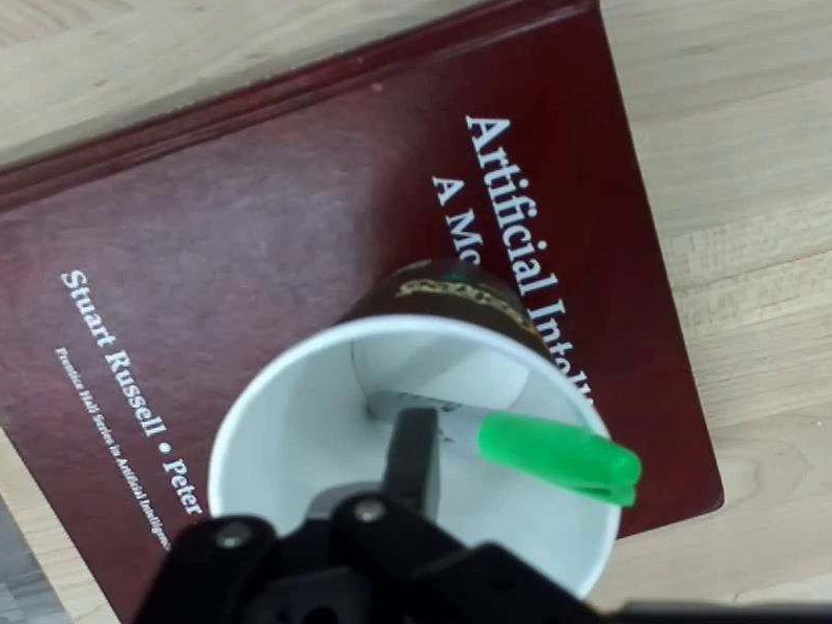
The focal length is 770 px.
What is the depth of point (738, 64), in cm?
27.4
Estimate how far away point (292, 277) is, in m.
0.259
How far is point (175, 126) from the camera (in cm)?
24.1
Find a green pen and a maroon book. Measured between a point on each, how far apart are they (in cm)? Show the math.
Green pen: at (548, 448), depth ~ 16.2 cm
Maroon book: at (128, 264), depth ~ 25.6 cm
Offset in the image plane ~ 14.3 cm
Depth offset = 25.6 - 16.2 = 9.4 cm
Distance = sqrt(offset in the image plane**2 + depth offset**2) = sqrt(14.3**2 + 9.4**2) = 17.1 cm
